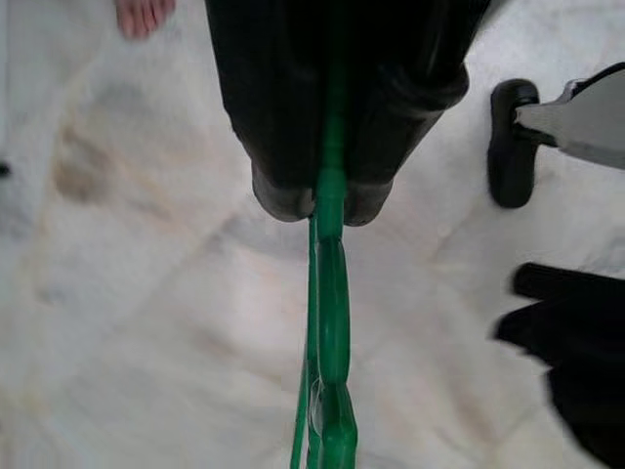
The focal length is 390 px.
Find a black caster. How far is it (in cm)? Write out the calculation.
Pixel: (511, 151)
Endpoints: (508, 207), (517, 79)
Size in pixels = sqrt((517 - 508)**2 + (207 - 79)**2) = 128 px
True size ~ 18.9 cm
Distance from the camera = focal length * true size / size in pixels = 390 * 18.9 / 128 = 57.6 cm
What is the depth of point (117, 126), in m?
0.598
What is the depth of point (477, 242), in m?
0.611
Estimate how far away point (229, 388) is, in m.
0.625
